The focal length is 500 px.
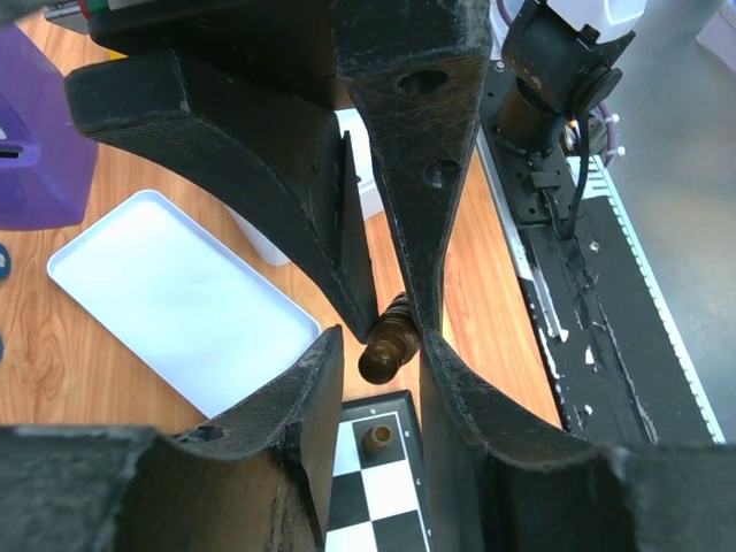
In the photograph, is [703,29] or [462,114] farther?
[703,29]

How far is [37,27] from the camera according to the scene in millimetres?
472

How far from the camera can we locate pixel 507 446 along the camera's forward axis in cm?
6.7

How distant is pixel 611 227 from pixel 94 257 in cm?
44.5

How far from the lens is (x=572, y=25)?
354 millimetres

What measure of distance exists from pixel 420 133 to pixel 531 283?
360 millimetres

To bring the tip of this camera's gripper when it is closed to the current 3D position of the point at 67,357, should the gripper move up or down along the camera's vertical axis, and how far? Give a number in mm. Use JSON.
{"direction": "down", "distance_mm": 38}

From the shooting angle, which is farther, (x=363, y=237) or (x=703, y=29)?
(x=703, y=29)

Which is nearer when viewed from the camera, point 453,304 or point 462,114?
point 462,114

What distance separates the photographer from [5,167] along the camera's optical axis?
0.34m

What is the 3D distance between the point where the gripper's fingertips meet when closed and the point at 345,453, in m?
0.21

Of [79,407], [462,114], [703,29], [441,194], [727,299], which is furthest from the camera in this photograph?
[703,29]

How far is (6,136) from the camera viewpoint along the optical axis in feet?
1.10

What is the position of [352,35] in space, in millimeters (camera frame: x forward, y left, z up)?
(71, 2, 34)

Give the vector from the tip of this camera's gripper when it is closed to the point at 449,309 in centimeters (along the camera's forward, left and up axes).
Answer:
(25.5, -6.2, -0.9)

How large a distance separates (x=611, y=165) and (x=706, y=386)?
0.23 metres

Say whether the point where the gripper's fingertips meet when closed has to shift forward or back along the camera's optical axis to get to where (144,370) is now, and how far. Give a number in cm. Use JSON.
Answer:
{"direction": "forward", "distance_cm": 20.4}

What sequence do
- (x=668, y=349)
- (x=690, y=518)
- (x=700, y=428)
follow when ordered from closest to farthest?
(x=690, y=518) < (x=700, y=428) < (x=668, y=349)

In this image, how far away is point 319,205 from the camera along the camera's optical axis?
0.429 feet

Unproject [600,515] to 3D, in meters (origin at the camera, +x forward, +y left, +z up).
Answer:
(0.034, -0.016, -0.017)

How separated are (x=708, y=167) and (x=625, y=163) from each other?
0.10m

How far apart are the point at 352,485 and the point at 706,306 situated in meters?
0.35

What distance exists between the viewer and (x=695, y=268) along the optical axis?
45.4 centimetres

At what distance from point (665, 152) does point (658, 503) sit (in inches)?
23.16

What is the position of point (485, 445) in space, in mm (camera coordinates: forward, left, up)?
(65, -16, -23)

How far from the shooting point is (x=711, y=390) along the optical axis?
402 mm

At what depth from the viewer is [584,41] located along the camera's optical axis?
355 millimetres
